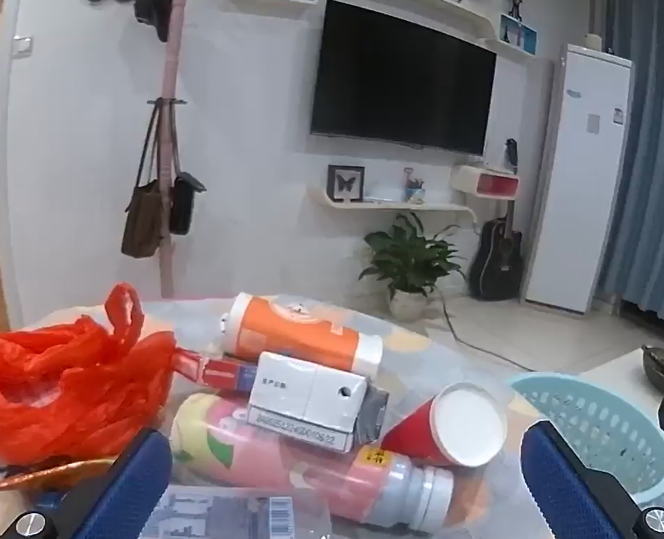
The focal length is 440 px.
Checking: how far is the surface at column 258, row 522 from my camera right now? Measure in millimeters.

Around 179 mm

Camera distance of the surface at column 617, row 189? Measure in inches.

Around 89.4 in

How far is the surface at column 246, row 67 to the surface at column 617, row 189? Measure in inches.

Around 86.6 in

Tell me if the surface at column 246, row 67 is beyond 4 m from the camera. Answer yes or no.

No

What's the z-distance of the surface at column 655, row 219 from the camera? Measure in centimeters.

Around 226.0 cm

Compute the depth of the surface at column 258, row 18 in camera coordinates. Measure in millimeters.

Around 1622 mm

